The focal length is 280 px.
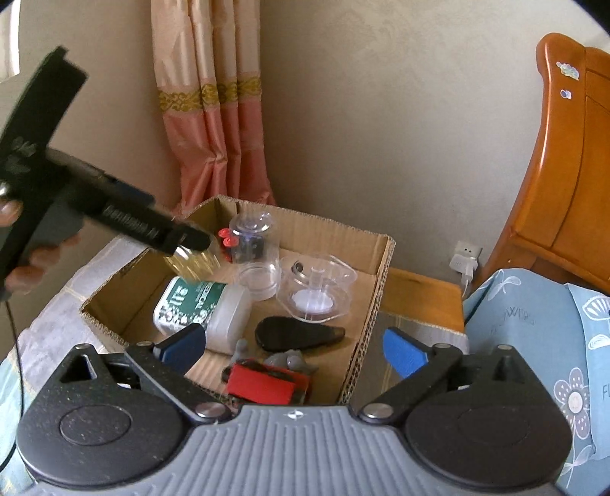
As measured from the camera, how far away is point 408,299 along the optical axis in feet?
1.12

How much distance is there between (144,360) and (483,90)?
81.0 cm

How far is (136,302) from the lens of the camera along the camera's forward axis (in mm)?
286

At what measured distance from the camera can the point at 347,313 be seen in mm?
305

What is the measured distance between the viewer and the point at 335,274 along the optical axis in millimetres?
293

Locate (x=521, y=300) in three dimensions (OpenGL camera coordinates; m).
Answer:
(0.476, -0.080, -0.452)

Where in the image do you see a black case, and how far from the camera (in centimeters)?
[297,336], 26.0 centimeters

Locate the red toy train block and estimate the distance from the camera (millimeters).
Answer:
[266,387], 159 millimeters

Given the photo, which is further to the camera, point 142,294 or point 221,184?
point 221,184

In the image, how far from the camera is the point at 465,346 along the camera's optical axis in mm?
284

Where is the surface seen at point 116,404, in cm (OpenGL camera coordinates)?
(-4.2, -3.3, -5.1)

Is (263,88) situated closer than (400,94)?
No

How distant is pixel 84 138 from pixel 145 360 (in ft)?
2.01

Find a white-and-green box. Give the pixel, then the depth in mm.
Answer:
(201, 305), 249 mm

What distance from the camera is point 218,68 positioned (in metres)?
0.49

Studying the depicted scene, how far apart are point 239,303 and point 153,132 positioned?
0.58m

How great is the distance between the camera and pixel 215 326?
23.5 cm

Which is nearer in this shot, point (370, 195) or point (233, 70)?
point (233, 70)

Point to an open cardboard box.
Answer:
(377, 275)

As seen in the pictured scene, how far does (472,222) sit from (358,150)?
40.1 cm

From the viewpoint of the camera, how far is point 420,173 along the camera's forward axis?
0.72 m
